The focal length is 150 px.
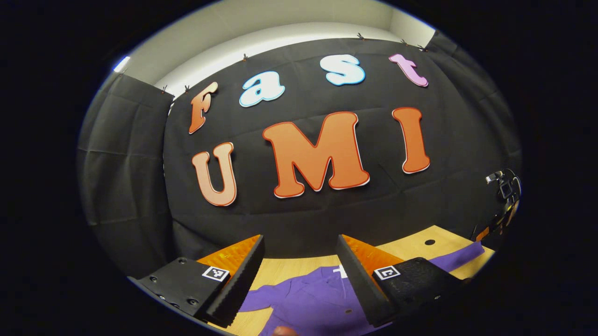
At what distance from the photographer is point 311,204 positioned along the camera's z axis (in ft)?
1.959

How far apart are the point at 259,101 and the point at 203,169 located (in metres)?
0.476

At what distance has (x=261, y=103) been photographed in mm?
592

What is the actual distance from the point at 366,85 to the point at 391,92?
11.5cm

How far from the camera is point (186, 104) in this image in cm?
69.9

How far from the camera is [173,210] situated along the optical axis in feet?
2.341

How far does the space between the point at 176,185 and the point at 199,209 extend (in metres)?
0.245

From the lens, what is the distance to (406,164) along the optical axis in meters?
0.476

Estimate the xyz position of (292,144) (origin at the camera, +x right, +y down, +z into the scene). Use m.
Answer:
(-0.022, -0.120, 0.571)

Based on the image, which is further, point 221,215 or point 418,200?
point 221,215

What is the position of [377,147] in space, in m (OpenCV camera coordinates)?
(0.296, -0.103, 0.491)

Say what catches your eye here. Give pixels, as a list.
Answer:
- garment (308, 298)

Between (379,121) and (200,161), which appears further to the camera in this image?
(200,161)

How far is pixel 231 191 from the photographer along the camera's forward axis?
649 mm

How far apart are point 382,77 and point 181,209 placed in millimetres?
1383

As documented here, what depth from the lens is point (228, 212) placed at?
26.14 inches

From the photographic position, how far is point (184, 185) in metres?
0.704
